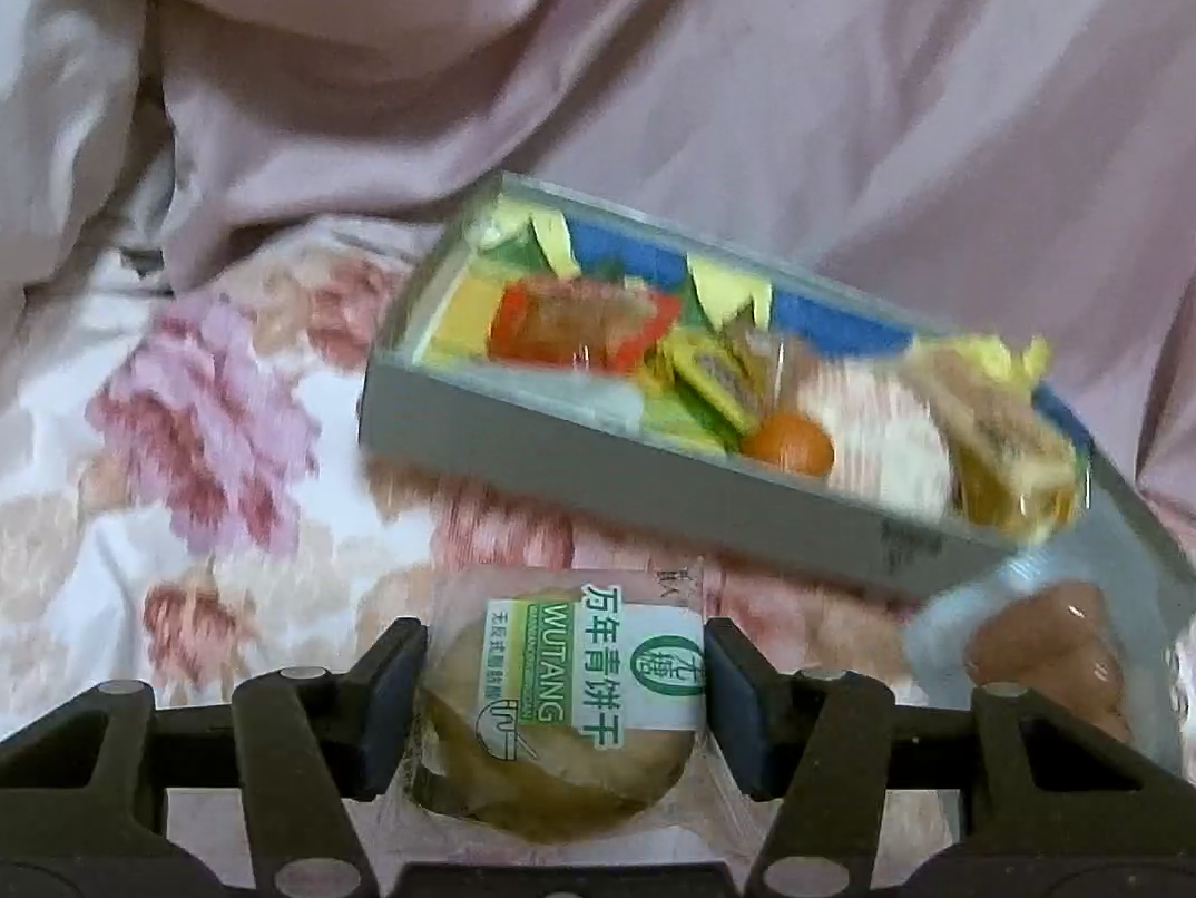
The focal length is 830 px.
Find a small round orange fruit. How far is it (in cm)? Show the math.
Position in the image: (786, 442)
Edges: (756, 429), (834, 456)
Size in the image = √((834 − 756)² + (456 − 429)²) = 83 px
True size ≈ 2.7 cm
Depth = focal length × true size / size in the image = 830 × 2.7 / 83 = 27.0 cm
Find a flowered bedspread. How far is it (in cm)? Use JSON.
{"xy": [162, 504], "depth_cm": 27.0}
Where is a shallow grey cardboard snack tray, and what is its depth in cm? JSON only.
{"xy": [428, 418], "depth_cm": 25.0}
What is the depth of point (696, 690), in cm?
12.5
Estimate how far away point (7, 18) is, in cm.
22.7
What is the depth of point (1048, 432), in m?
0.304
